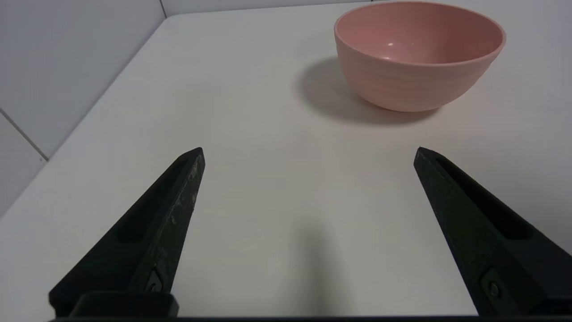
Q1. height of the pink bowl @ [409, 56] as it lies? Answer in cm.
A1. Approx. 7.7 centimeters.

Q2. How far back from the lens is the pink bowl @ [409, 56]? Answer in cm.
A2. Approx. 33.2 centimeters.

